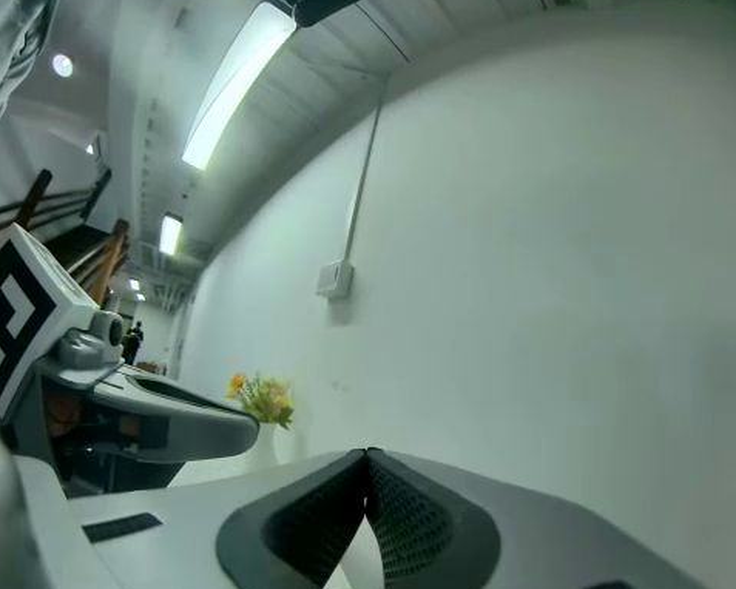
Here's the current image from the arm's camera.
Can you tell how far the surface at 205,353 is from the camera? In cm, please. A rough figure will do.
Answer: 152 centimeters.
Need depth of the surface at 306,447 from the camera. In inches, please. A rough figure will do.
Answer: 20 inches.
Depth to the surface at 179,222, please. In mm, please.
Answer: 1912 millimeters.
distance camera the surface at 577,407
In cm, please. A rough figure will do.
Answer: 21 centimeters.
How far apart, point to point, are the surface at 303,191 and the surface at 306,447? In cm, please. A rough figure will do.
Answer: 107 centimeters.
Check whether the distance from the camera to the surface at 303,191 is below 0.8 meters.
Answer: No.
